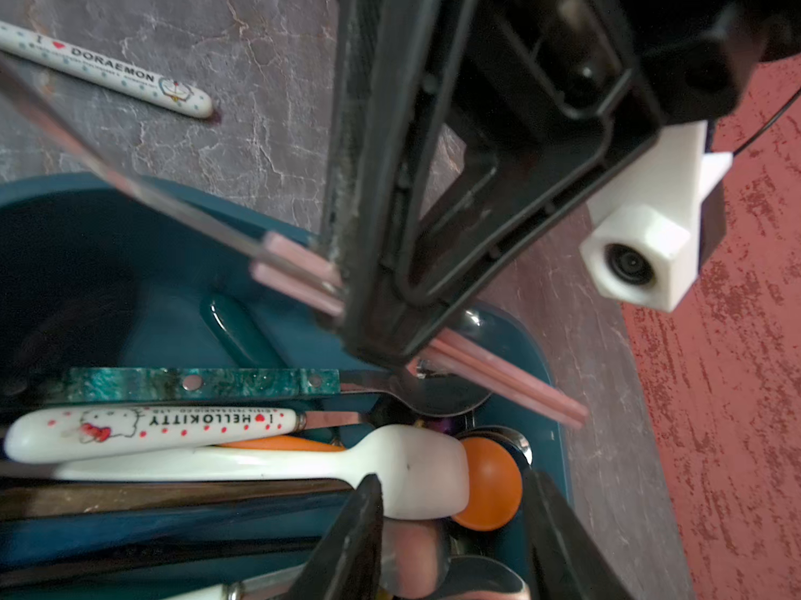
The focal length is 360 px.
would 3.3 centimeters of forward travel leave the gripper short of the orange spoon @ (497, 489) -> yep
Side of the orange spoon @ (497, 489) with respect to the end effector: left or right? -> Easy: right.
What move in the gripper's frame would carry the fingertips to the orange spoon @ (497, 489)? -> It's 2.2 centimeters right, 8.1 centimeters down and 6.1 centimeters forward in the gripper's frame.
